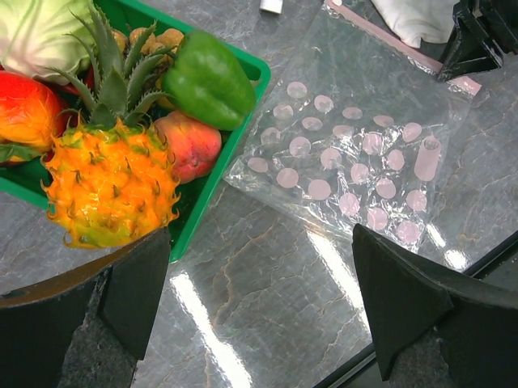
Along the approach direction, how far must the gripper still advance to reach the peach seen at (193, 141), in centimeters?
16.5 cm.
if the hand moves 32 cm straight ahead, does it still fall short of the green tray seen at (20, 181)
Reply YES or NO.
NO.
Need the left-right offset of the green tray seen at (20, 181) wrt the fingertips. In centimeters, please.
Left by 24.6 cm.
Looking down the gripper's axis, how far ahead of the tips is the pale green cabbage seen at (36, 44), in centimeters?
17.5 cm.
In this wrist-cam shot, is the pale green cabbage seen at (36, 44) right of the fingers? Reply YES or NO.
NO.
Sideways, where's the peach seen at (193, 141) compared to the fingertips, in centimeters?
Left by 6.9 cm.
